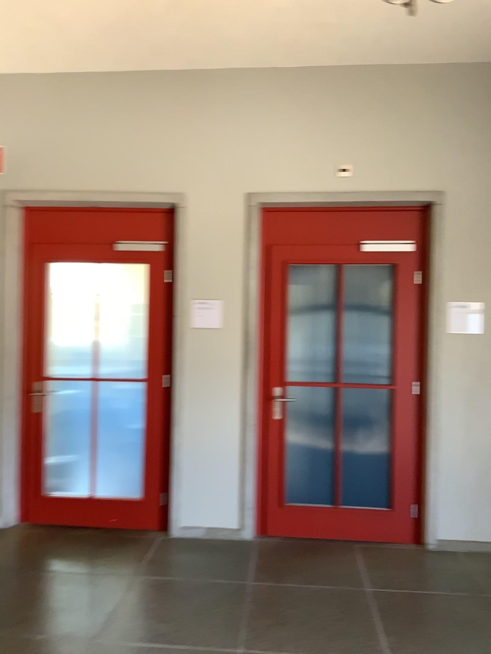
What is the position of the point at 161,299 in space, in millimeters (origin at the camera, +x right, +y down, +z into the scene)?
(-618, -155, 4062)

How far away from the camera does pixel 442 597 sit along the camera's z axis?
3086 millimetres

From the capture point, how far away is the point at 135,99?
4023mm

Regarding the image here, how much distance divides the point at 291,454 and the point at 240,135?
2.34m

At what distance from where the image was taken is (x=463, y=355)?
12.2 feet

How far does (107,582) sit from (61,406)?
55.7 inches

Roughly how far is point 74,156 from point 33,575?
9.34ft

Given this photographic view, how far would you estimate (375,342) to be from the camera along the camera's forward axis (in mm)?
3895

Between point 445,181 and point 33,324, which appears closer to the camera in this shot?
point 445,181

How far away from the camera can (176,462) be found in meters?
4.02

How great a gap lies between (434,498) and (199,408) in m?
1.77

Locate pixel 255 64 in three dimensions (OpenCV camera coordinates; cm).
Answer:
(8, -182, 389)

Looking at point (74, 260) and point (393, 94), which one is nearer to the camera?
point (393, 94)

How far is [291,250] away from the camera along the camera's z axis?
3.97 m

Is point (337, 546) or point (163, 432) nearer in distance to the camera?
point (337, 546)

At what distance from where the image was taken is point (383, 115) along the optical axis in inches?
152

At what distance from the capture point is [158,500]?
405 centimetres

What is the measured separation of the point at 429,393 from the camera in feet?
12.5

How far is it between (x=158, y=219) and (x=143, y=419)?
4.86 feet

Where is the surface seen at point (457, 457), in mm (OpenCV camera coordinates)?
(1455, 939, 3738)

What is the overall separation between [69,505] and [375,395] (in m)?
2.42
